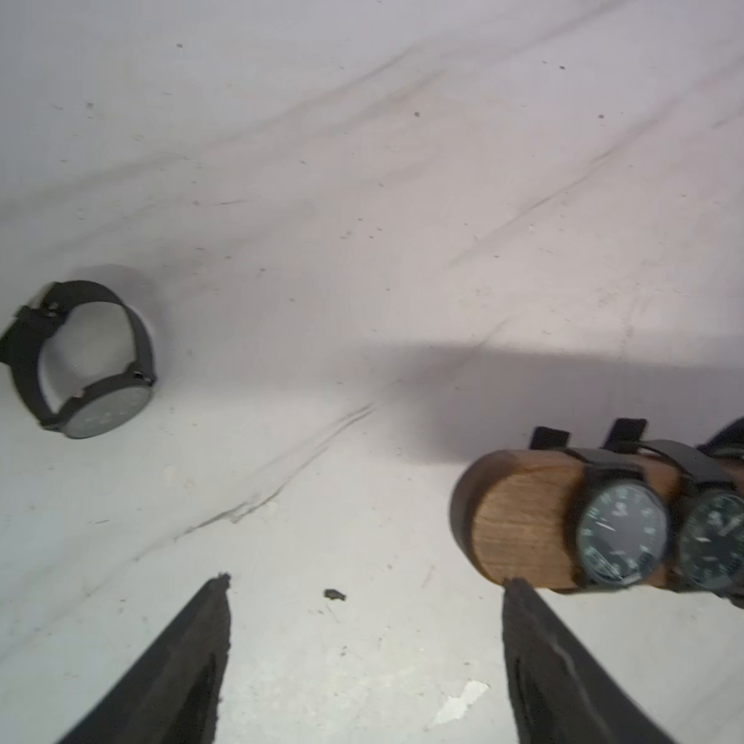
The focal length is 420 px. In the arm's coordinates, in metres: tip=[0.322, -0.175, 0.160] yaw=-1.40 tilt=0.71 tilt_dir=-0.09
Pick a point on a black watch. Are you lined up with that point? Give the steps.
Black watch: at (618, 525)
Going straight down, the gripper lands at: (317, 521)
Error right in the picture ≈ 0.107 m
Error up in the picture ≈ 0.006 m
Picture right, in the arm's axes = (cos(yaw), sin(yaw)) = (cos(-1.40), sin(-1.40)) = (0.170, -0.985)
Picture up, in the arm's axes = (-sin(yaw), cos(yaw)) = (0.985, 0.170)
Move = error right × picture right + error up × picture up = 0.107 × (0.170, -0.985) + 0.006 × (0.985, 0.170) = (0.024, -0.104) m
Goal = tip + move = (0.322, -0.175) + (0.024, -0.104) = (0.346, -0.279) m
Distance to move = √(0.024² + (-0.104)²) = 0.107 m
Lined up (within 0.02 m)? 0.107 ≥ 0.02, so no
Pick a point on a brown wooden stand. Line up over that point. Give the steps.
Brown wooden stand: at (519, 487)
Going straight down, the gripper lands at: (317, 521)
Error right in the picture ≈ 0.068 m
Error up in the picture ≈ 0.020 m
Picture right, in the arm's axes = (cos(yaw), sin(yaw)) = (cos(-1.40), sin(-1.40)) = (0.170, -0.985)
Picture up, in the arm's axes = (-sin(yaw), cos(yaw)) = (0.985, 0.170)
Move = error right × picture right + error up × picture up = 0.068 × (0.170, -0.985) + 0.020 × (0.985, 0.170) = (0.031, -0.064) m
Goal = tip + move = (0.322, -0.175) + (0.031, -0.064) = (0.353, -0.239) m
Distance to move = √(0.031² + (-0.064)²) = 0.071 m
Lined up before moving (within 0.02 m)? 0.071 ≥ 0.02, so no
